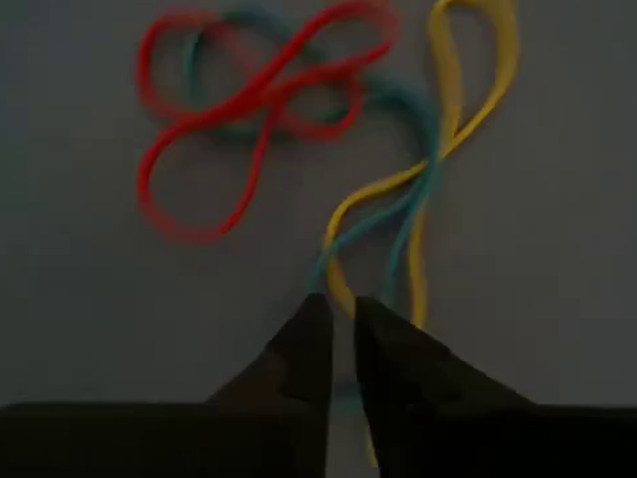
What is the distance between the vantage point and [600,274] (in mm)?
127

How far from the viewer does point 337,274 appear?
4.73 inches

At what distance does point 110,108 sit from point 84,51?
17 mm

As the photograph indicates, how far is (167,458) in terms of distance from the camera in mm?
36

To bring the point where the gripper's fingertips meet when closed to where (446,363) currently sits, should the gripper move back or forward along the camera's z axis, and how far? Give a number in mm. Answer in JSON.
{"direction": "back", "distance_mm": 39}

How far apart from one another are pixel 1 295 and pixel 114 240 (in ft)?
0.109

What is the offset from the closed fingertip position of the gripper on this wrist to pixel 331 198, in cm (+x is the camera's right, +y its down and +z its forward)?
(-0.4, -3.1, 1.0)

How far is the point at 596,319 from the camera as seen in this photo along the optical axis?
0.127 meters

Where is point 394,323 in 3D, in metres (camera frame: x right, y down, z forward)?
(0.015, 0.017, 0.088)

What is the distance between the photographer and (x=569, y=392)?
0.127 m

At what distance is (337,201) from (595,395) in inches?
3.78

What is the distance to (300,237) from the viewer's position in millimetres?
119

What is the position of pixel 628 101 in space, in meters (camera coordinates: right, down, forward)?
(0.090, -0.040, 0.127)

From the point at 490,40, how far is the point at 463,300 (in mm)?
74

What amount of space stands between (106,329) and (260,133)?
68mm

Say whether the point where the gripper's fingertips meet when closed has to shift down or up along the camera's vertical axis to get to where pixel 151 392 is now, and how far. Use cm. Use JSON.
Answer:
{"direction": "down", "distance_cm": 2.2}

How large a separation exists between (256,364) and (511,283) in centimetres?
8.6

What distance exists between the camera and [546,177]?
0.125 meters

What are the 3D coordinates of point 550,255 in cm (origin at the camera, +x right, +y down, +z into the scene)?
(6.7, 0.5, 12.6)

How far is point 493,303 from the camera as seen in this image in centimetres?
12.4

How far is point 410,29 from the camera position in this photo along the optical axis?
120 millimetres

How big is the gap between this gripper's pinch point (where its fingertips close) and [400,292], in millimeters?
21
